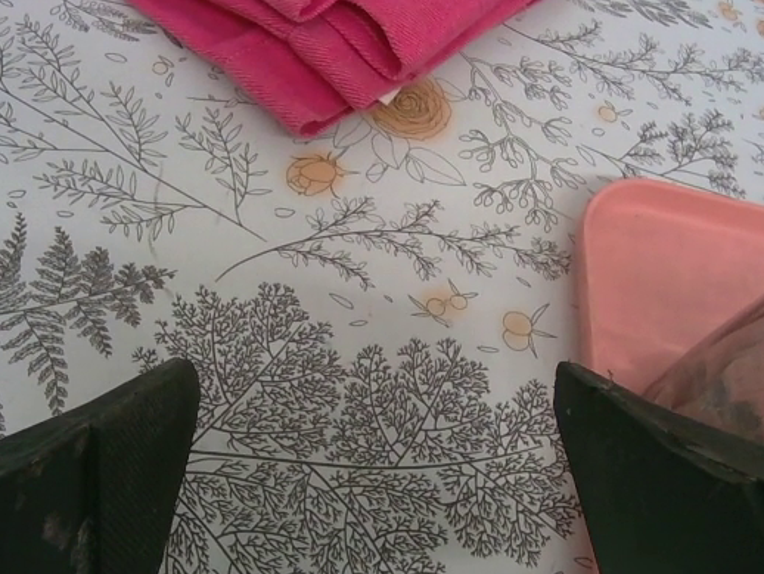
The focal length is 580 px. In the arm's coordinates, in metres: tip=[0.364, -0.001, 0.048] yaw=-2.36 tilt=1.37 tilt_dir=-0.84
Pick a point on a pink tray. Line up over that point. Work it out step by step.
Pink tray: pixel (674, 260)
Where the gripper would land: (349, 413)
Offset right in the image ~ 0.129 m
Offset up in the image ~ 0.069 m
Image right, in the arm's axes = (cos(yaw), sin(yaw)) = (cos(-2.36), sin(-2.36)) = (-0.710, -0.704)
Image up, in the arm's axes = (-sin(yaw), cos(yaw)) = (0.704, -0.710)
Move = offset right * image right + offset up * image up = 0.129 * (-0.710, -0.704) + 0.069 * (0.704, -0.710) = (-0.043, -0.140) m
Goal = tip + move = (0.364, -0.001) + (-0.043, -0.140) = (0.321, -0.141) m
Length of the move = sqrt((-0.043)**2 + (-0.140)**2) = 0.146 m
Lined up before the move (within 0.02 m)? 0.146 >= 0.02, so no
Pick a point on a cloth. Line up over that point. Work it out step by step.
Cloth: pixel (390, 24)
Where the gripper would land: (349, 413)
Offset right in the image ~ 0.003 m
Offset up in the image ~ 0.127 m
Image right, in the arm's axes = (cos(yaw), sin(yaw)) = (cos(-2.36), sin(-2.36)) = (-0.710, -0.704)
Image up, in the arm's axes = (-sin(yaw), cos(yaw)) = (0.704, -0.710)
Move = offset right * image right + offset up * image up = 0.003 * (-0.710, -0.704) + 0.127 * (0.704, -0.710) = (0.087, -0.092) m
Goal = tip + move = (0.364, -0.001) + (0.087, -0.092) = (0.451, -0.093) m
Length of the move = sqrt(0.087**2 + (-0.092)**2) = 0.127 m
Lined up before the move (within 0.02 m)? 0.127 >= 0.02, so no
